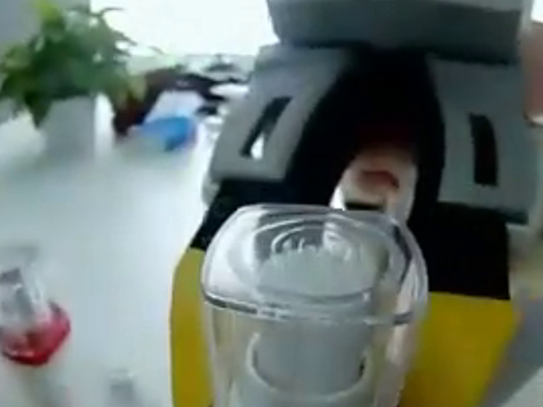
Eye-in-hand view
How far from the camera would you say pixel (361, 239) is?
about 6.4 centimetres
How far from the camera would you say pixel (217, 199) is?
about 10.2 centimetres
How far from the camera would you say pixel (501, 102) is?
about 10.2 centimetres
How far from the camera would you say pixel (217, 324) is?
about 5.8 centimetres
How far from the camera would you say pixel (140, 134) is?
about 90.1 centimetres
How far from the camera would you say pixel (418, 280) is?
about 6.0 centimetres
